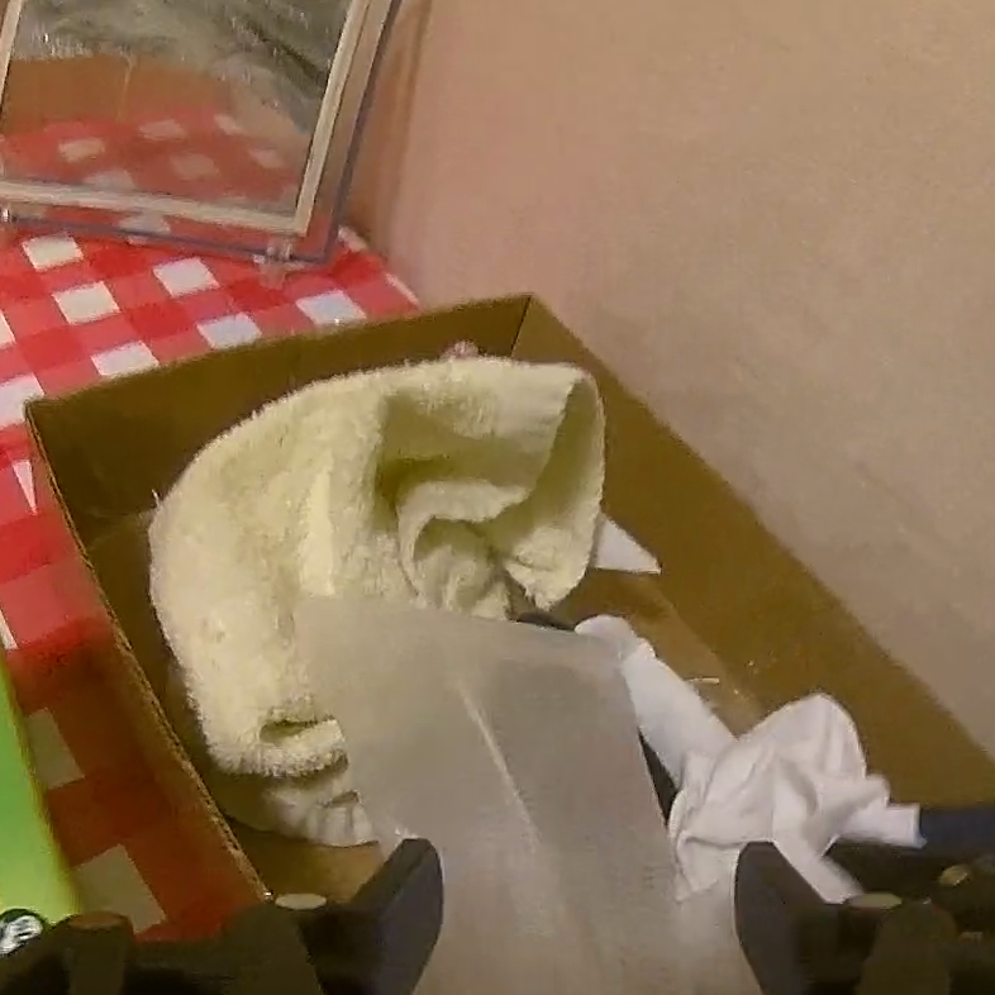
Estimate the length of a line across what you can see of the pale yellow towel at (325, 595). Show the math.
Real size ≈ 13.2 cm
Edges: (205, 745), (516, 359)
Size in pixels = √((516 − 205)² + (745 − 359)²) = 496 px
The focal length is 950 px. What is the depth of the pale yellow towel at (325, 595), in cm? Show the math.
Distance from the camera = focal length × real size ÷ size in pixels = 950 × 13.2 ÷ 496 = 25.3 cm
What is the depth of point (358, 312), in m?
0.45
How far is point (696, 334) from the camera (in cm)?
37.2
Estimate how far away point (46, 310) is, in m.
0.38
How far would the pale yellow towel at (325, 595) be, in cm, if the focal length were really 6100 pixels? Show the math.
Distance from the camera = focal length × real size ÷ size in pixels = 6100 × 13.2 ÷ 496 = 162.3 cm
